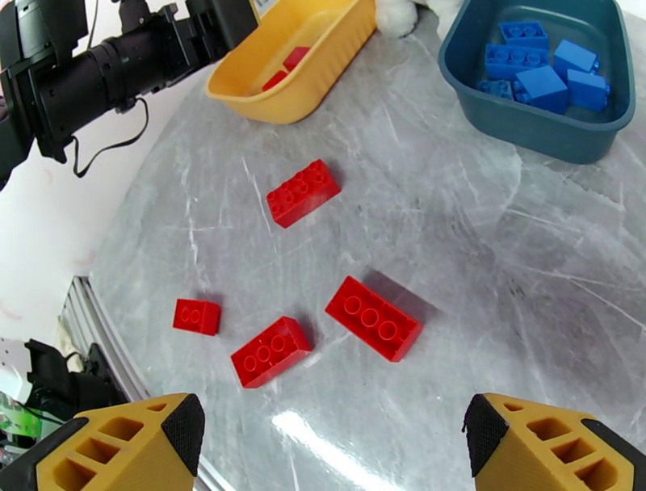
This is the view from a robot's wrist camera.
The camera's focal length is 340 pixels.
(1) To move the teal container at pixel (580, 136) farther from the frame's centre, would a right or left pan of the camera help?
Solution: left
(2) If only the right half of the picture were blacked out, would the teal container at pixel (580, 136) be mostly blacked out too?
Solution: yes
